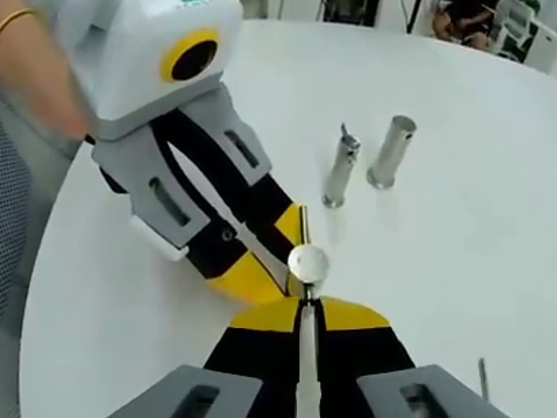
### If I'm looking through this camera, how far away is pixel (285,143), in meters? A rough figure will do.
Looks like 0.26m.

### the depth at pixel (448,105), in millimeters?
Depth: 324mm.

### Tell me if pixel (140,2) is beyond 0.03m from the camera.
yes

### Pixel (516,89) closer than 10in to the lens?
no

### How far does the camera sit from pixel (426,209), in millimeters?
225mm, roughly.

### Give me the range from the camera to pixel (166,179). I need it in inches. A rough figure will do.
About 5in from the camera.

